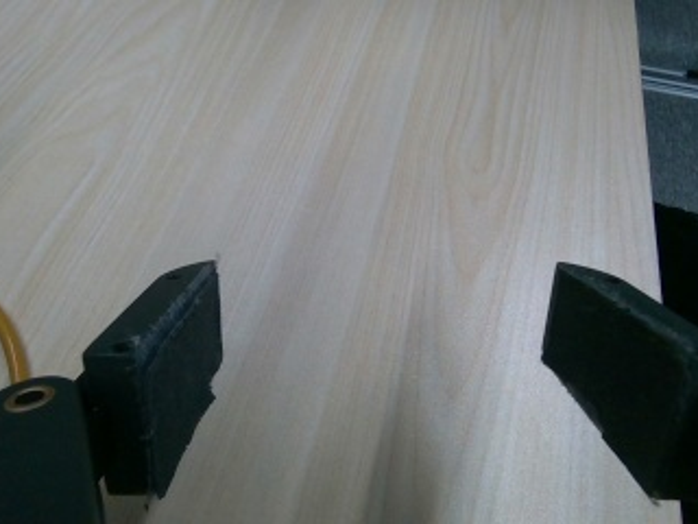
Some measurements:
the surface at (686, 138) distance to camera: 1128 mm
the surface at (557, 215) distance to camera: 190 mm
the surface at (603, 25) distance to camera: 254 mm
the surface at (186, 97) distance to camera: 221 mm
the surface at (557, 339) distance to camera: 98 mm
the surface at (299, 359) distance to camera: 158 mm
